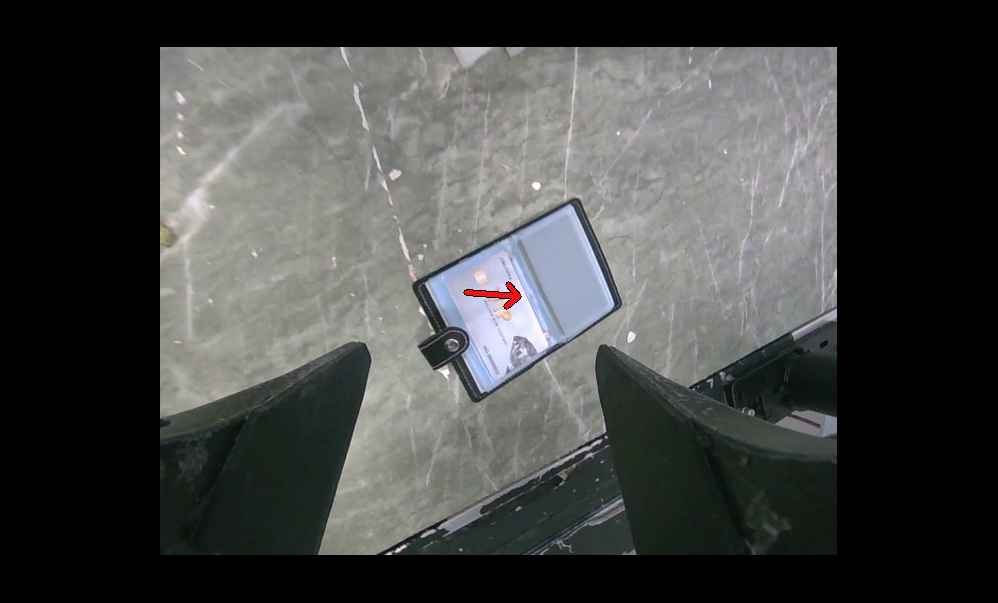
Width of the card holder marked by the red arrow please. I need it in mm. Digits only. 101
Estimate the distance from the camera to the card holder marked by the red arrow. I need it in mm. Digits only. 322
